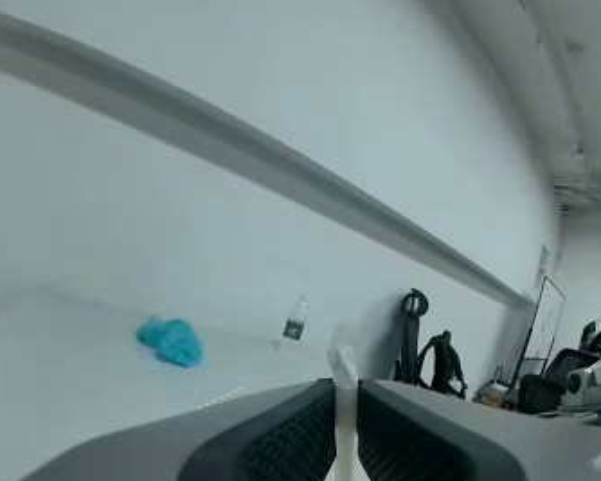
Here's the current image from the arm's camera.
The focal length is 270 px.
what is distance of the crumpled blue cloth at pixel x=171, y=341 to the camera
It's 24.6 inches away.

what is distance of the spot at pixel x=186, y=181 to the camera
It's 38.9 inches away.

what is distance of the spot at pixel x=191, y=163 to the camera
It's 39.0 inches away.

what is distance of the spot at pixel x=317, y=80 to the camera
It's 41.0 inches away.

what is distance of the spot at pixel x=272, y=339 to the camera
It's 41.2 inches away.

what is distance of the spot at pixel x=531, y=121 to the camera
It's 78.3 inches away.

